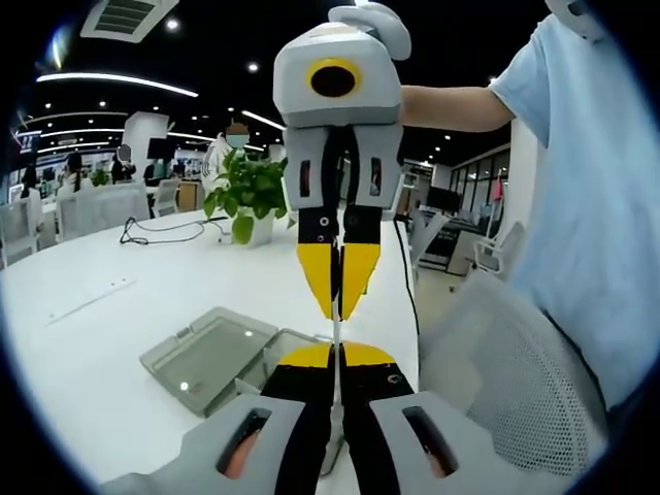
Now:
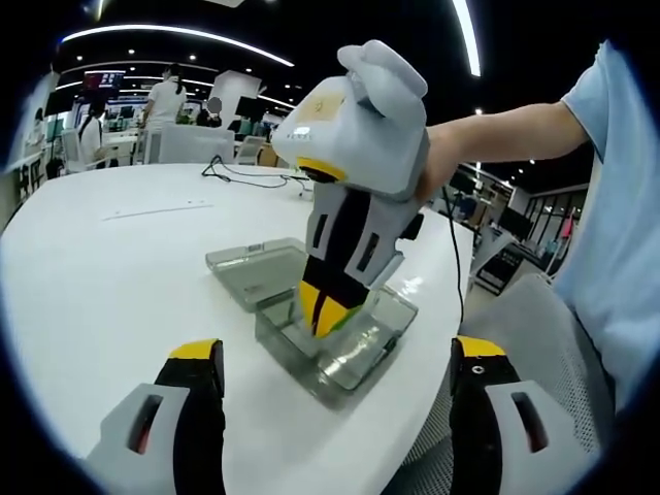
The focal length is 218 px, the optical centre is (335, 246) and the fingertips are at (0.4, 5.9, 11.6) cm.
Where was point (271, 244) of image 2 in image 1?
[199, 323]
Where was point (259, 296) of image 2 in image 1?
[205, 397]
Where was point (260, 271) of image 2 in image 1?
[196, 362]
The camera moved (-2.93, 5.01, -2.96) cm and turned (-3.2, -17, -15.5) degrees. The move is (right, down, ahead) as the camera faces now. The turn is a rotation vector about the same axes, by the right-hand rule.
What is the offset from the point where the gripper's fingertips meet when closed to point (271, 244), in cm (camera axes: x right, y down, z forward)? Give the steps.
Same point in image 1: (199, 323)
Lens distortion: too large to triangulate
Estimated depth ≈ 32.8 cm
Right of the camera ≈ -9.9 cm
Down from the camera ≈ -0.2 cm
From the fingertips = (right, down, depth) - fingertips = (-9.9, -0.2, 32.8) - (0.4, 5.9, 11.6) = (-10.3, -6.1, 21.2) cm
Is that point where the fingertips would close? no
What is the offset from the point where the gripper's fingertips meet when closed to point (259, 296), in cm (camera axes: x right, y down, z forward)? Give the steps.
Same point in image 1: (205, 397)
Lens distortion: too large to triangulate
Estimated depth ≈ 21.9 cm
Right of the camera ≈ -8.1 cm
Down from the camera ≈ 5.4 cm
From the fingertips = (right, down, depth) - fingertips = (-8.1, 5.4, 21.9) - (0.4, 5.9, 11.6) = (-8.5, -0.5, 10.3) cm
Is that point where the fingertips would close? no
